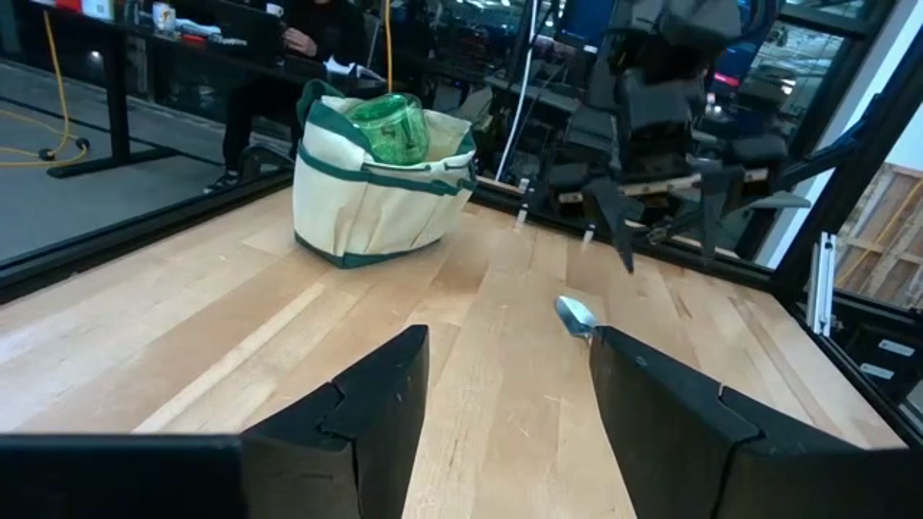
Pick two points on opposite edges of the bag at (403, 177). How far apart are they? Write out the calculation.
Actual size ≈ 18.8 cm
Opposite edges: (295, 172), (475, 181)
Apparent size = √((475 − 295)² + (181 − 172)²) = 180 px
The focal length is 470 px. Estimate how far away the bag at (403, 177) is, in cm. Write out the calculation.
Depth = focal length × actual size / apparent size = 470 × 18.8 / 180 = 49.1 cm
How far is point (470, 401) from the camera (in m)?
0.341
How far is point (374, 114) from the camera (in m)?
0.462
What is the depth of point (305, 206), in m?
0.452
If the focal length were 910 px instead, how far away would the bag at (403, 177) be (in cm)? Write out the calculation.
Depth = focal length × actual size / apparent size = 910 × 18.8 / 180 = 95.0 cm
